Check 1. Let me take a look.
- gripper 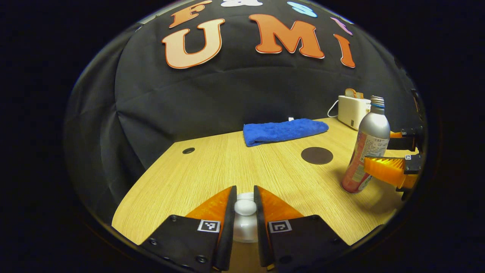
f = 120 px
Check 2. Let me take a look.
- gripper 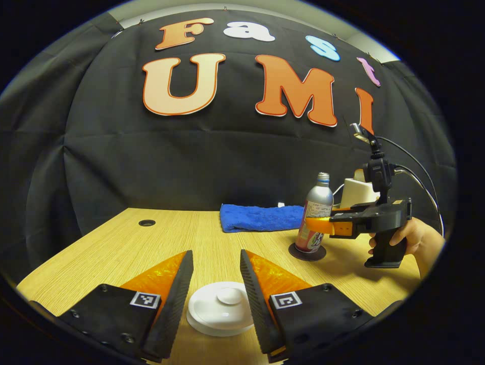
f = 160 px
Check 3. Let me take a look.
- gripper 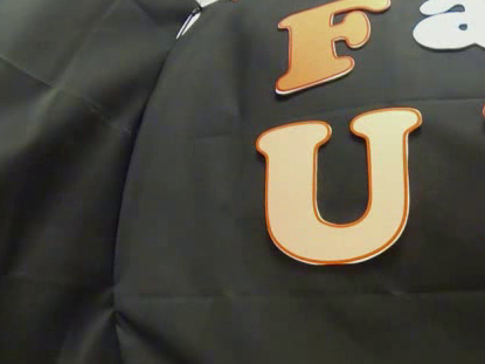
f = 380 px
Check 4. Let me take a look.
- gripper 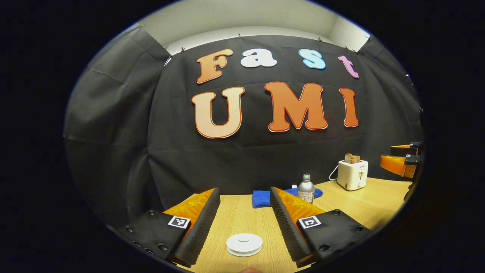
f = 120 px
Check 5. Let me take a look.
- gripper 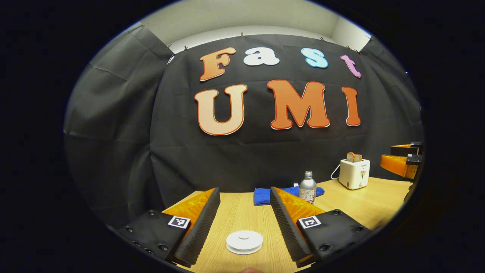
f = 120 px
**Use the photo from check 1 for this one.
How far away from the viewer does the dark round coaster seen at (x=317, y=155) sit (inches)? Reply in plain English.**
Somewhere near 12 inches.

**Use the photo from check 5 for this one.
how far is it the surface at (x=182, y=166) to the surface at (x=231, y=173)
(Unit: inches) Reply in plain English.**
I get 12 inches.

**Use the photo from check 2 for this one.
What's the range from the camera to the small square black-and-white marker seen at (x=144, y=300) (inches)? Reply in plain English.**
The small square black-and-white marker seen at (x=144, y=300) sits about 2 inches away.

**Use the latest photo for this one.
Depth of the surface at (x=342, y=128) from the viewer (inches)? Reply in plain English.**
It's about 22 inches away.

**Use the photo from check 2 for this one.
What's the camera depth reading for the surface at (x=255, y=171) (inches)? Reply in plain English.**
Somewhere near 23 inches.

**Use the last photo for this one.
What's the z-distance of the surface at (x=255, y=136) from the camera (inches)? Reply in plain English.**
That's 25 inches.

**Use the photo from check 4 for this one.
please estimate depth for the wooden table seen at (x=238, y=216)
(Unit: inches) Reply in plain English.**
Approximately 16 inches.

